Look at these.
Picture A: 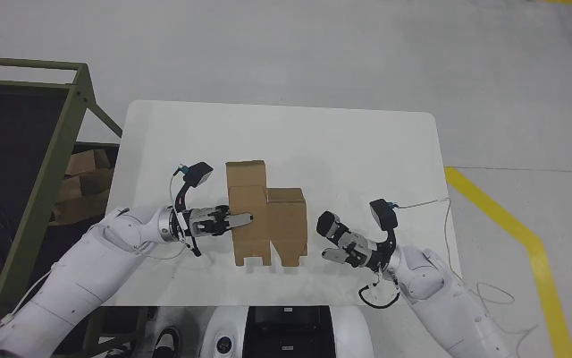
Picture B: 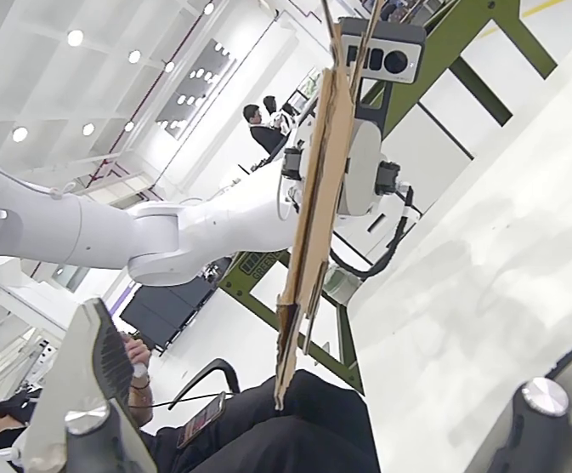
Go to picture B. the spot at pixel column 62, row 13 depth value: 193.0 inches.
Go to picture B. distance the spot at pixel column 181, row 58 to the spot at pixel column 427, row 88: 250.9 inches.
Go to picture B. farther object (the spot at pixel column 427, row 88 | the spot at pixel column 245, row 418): The spot at pixel column 245, row 418.
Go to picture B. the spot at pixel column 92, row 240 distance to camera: 20.0 inches.
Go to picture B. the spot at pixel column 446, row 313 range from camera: 17.3 inches.
